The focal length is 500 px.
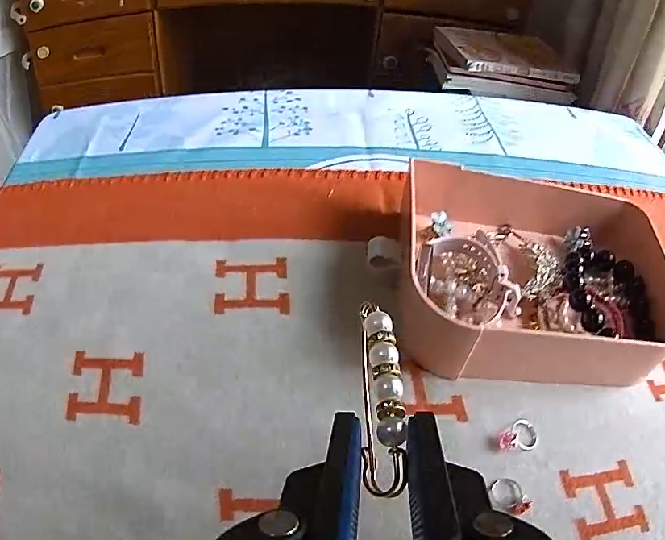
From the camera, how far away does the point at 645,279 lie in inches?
11.47

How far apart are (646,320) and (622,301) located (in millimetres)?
22

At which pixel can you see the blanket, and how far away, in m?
(150,467), 0.220 m

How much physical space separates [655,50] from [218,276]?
708mm

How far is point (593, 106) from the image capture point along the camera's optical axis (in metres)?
0.765

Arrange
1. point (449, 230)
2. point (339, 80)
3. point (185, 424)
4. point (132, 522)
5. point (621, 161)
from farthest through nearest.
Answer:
point (339, 80) > point (621, 161) > point (449, 230) > point (185, 424) > point (132, 522)

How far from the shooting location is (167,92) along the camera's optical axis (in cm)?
110.7

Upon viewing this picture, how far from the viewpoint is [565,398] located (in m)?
0.253

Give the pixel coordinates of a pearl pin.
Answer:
(385, 384)

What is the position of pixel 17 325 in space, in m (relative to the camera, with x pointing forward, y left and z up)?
(0.270, 0.203, -0.031)

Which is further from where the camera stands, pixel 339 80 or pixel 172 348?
pixel 339 80

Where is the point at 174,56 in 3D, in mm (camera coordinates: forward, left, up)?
(1087, 390, 522)

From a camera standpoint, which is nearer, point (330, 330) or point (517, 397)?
point (517, 397)

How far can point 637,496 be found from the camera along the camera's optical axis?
21.1cm

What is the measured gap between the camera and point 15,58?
1.003 metres

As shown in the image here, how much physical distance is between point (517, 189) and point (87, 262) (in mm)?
293

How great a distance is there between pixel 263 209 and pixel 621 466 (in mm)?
282

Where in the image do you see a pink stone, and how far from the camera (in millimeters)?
[520,434], 239 millimeters

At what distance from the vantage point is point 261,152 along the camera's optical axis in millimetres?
393

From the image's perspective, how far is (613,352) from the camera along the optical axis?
0.760ft
